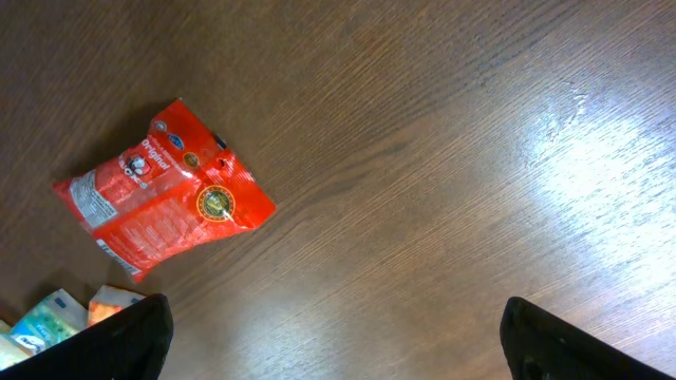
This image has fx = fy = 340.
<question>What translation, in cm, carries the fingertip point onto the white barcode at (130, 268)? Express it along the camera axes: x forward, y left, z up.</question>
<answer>(19.8, 17.6, -3.4)</answer>
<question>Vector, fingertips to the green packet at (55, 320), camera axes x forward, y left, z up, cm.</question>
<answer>(24.1, 27.6, -9.5)</answer>
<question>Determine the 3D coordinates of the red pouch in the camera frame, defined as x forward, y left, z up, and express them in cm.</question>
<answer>(25.4, 12.0, -0.6)</answer>
